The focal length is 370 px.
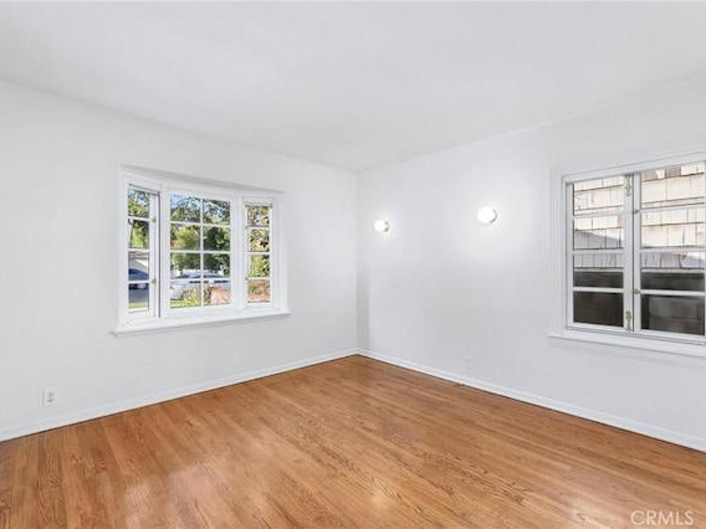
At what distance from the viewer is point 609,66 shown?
2338mm

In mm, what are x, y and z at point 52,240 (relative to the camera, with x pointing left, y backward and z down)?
(2282, -2782, -184)

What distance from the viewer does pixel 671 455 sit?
7.94 ft

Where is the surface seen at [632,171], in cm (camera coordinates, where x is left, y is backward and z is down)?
(-216, -283, -72)

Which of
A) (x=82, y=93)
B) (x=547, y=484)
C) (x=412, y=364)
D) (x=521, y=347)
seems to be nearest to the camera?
(x=547, y=484)

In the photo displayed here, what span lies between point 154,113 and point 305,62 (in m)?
1.58

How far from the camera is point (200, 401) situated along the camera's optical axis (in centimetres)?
335

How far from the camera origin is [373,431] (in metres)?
2.77

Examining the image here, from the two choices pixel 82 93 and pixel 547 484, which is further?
pixel 82 93

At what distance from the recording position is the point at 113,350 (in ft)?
10.1

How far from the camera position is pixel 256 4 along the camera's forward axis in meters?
1.80

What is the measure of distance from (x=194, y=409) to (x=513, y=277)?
3.13m

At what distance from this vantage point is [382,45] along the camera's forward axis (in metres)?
2.12

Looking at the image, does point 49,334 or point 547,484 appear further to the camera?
point 49,334

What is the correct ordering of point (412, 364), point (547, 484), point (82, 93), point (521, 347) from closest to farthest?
point (547, 484) < point (82, 93) < point (521, 347) < point (412, 364)

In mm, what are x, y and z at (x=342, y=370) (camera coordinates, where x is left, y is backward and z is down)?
(123, -4309, 1252)

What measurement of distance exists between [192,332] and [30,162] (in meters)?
1.84

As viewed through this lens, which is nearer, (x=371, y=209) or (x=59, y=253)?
(x=59, y=253)

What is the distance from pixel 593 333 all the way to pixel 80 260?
13.8 ft

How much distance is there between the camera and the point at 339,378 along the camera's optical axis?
4035 mm

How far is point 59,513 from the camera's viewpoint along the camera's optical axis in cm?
185

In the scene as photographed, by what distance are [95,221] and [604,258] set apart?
13.8ft

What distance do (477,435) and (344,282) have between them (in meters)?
2.65
